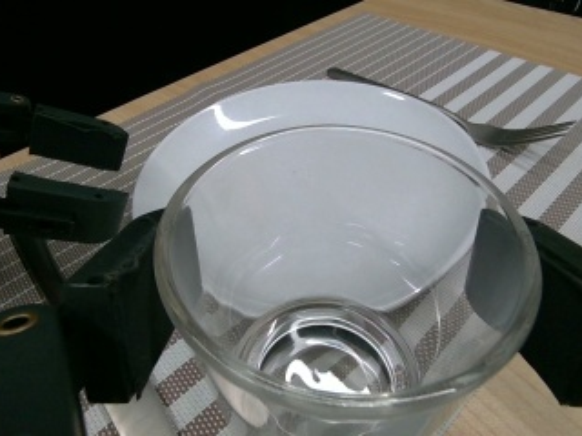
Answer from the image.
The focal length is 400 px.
<question>Relative to the camera, is the point at (295,89) farther off than the point at (344,48)? Write 1 for yes and 0 for no.</question>
<answer>0</answer>
<question>Relative to the camera, is the point at (304,89) farther off than the point at (519,157)? Write 1 for yes and 0 for no.</question>
<answer>1</answer>
<question>Relative to the camera, is the point at (133,309) farther off than the point at (308,267)? Write 1 for yes and 0 for no.</question>
<answer>0</answer>
